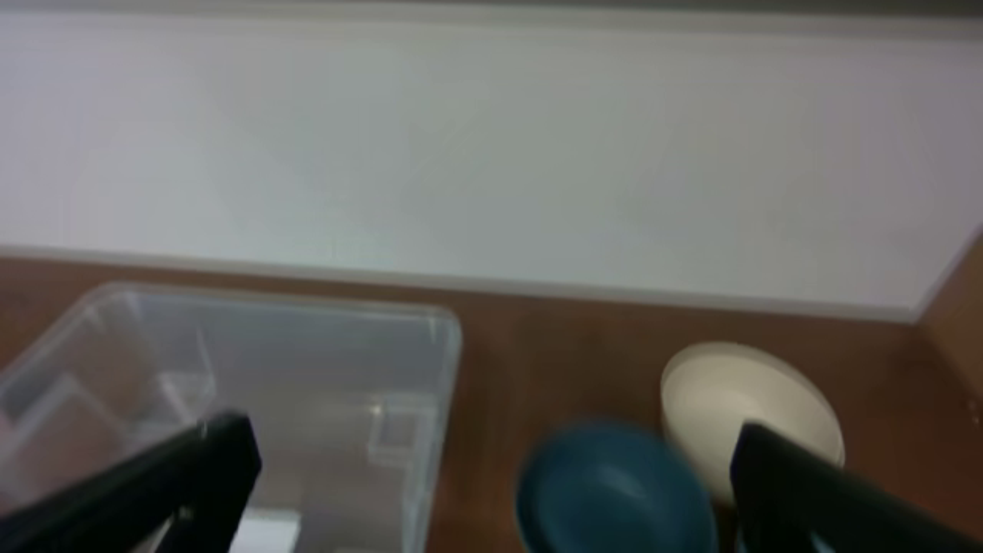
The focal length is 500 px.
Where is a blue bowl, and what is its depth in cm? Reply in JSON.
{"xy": [612, 498], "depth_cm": 48.1}
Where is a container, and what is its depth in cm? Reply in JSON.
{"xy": [158, 355], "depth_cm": 56.3}
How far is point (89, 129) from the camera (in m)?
0.64
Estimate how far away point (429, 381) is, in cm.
56.3
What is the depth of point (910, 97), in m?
0.51
